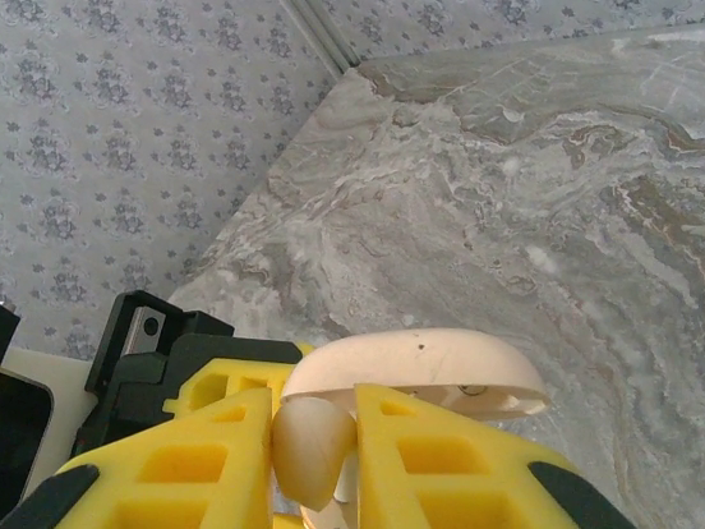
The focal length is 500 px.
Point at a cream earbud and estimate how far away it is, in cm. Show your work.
Location: (309, 446)
Edge pixels: (286, 495), (329, 401)
Span in pixels = √((329 - 286)² + (495 - 401)²) = 103 px
Actual span ≈ 1.8 cm
Depth = focal length × actual span / span in pixels = 500 × 1.8 / 103 = 8.7 cm
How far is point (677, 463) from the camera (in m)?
0.26
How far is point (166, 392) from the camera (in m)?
0.14
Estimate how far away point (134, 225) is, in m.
0.68
